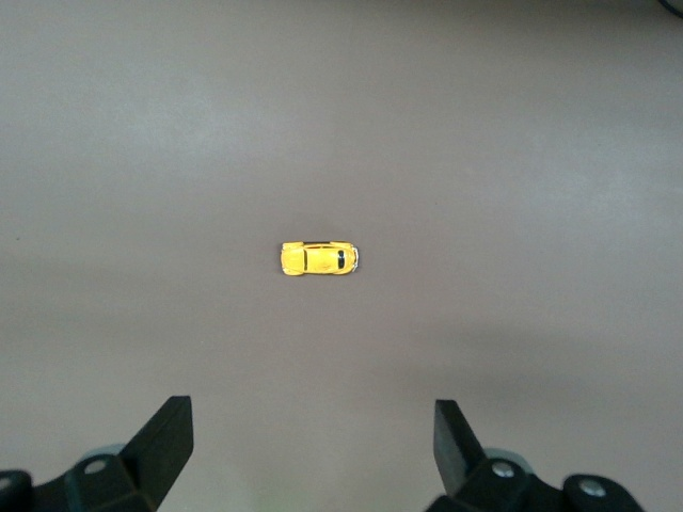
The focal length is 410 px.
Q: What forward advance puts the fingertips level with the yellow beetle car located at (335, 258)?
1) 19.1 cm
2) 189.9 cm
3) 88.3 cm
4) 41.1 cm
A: 4)
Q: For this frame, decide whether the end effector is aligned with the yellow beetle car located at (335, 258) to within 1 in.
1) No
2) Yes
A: 2)
